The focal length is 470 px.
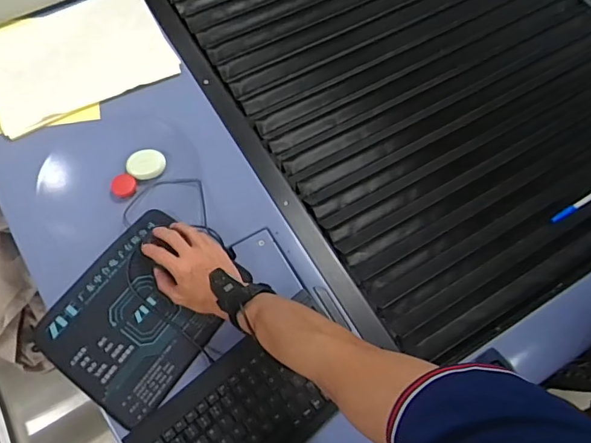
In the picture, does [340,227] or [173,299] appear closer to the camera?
[173,299]

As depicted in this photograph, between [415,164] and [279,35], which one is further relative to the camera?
[279,35]

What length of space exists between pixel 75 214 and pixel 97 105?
19.7cm

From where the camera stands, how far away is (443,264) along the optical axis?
28.64 inches

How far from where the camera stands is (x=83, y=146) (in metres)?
0.78

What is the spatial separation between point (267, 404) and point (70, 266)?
1.153ft

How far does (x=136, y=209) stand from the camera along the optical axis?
0.74 meters

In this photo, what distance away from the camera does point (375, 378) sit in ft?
1.21

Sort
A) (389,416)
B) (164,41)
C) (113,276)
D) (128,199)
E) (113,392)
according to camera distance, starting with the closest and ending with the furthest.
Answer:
(389,416) → (113,392) → (113,276) → (128,199) → (164,41)

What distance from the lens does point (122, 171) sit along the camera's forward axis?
0.77 metres

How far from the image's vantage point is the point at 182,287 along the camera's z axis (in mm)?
632

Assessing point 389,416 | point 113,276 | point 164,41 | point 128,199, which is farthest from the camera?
point 164,41

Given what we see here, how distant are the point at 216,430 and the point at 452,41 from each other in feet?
2.52

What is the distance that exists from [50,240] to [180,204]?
0.20 m

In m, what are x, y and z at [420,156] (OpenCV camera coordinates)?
(0.205, -0.108, 0.774)

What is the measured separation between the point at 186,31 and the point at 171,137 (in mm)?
236

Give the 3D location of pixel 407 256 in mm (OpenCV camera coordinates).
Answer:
(169, 53, 712)

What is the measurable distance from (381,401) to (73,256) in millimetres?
529

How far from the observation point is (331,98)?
0.82 m

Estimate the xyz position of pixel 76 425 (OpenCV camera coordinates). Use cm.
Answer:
(-42.5, 39.6, 90.9)

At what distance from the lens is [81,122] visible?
31.01 inches

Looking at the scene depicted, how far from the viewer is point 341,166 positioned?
30.37 inches

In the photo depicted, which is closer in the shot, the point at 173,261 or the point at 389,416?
the point at 389,416
